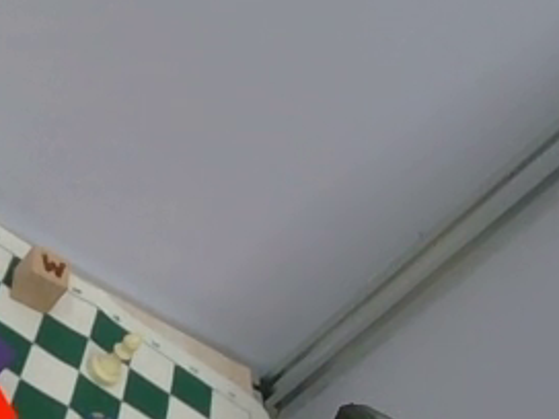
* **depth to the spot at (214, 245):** 71cm.
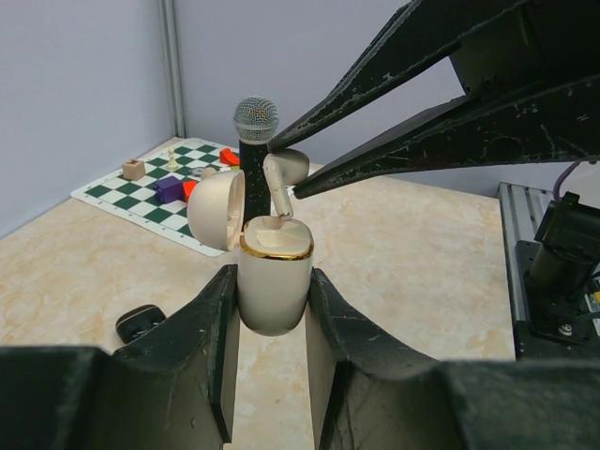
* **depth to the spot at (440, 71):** 75cm.
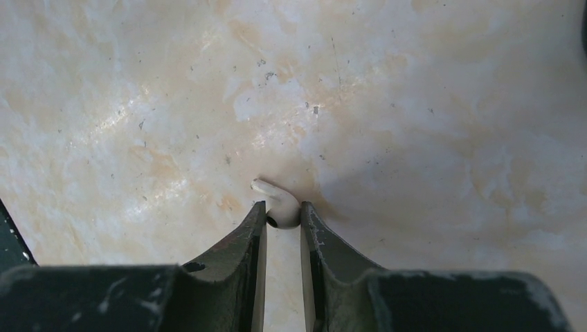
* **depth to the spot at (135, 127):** 18cm.
